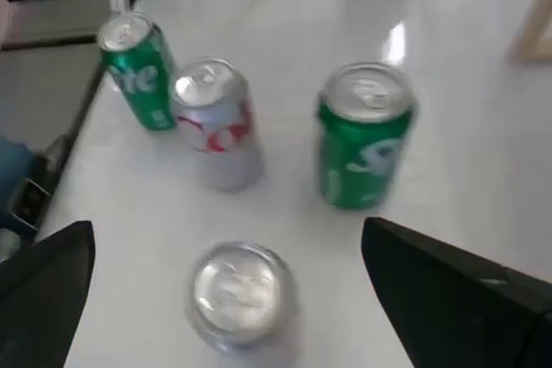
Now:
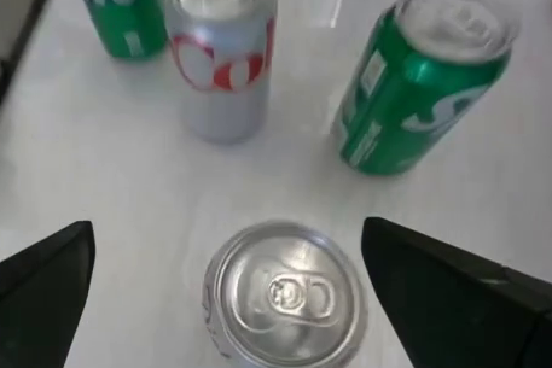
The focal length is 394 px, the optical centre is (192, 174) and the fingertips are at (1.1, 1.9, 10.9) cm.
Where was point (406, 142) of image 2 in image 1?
[361, 182]
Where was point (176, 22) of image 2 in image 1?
[177, 107]
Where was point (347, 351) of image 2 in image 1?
[276, 325]
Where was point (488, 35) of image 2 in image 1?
[388, 101]
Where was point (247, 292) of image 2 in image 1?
[210, 288]
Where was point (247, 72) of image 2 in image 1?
[231, 139]
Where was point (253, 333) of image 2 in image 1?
[213, 314]
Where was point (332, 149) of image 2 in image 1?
[316, 190]
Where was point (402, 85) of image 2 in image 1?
[337, 140]
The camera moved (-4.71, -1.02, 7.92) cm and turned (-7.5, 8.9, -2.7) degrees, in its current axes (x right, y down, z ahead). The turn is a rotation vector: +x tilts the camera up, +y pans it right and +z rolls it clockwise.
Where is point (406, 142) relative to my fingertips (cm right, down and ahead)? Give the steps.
In image 1: (361, 182)
Lens distortion: small
With the camera's turn undone = (361, 182) rotated by (7.5, -8.9, 2.7) degrees = (294, 137)
Parallax in x = 294 - 406 = -112 px
Pixels from centre = 294 - 192 = 102 px
Depth = (focal length * move right - pixels from centre * move ahead) / parallax = (394 * (-4.71) - 102 * 7.92) / (-112) = (-1855.74 - 807.84) / (-112) = -2663.58 / (-112) = 23.8 cm
Right of the camera: about 13.1 cm
Down from the camera: about -1.9 cm
Offset = (right, down, depth) - fingertips = (13.1, -1.9, 23.8) - (1.1, 1.9, 10.9) = (12.0, -3.8, 12.9) cm
Would closing now pinch that exact spot? no
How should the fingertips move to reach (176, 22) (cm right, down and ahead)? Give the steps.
In image 1: (177, 107)
Lens distortion: small
With the camera's turn undone = (177, 107) rotated by (7.5, -8.9, 2.7) degrees = (118, 48)
Parallax in x = 118 - 176 = -58 px
Pixels from centre = 118 - 192 = -74 px
Depth = (focal length * move right - pixels from centre * move ahead) / parallax = (394 * (-4.71) - (-74) * 7.92) / (-58) = (-1855.74 - (-586.08)) / (-58) = -1269.66 / (-58) = 21.9 cm
Right of the camera = (x - centre x) * depth / focal length = (176 - 192) * 21.9 / 394 = -0.9 cm
Down from the camera = (y - centre y) * depth / focal length = (22 - 174) * 21.9 / 394 = -8.4 cm
Offset = (right, down, depth) - fingertips = (-0.9, -8.4, 21.9) - (1.1, 1.9, 10.9) = (-2.0, -10.3, 11.0) cm
Would closing now pinch that exact spot? no
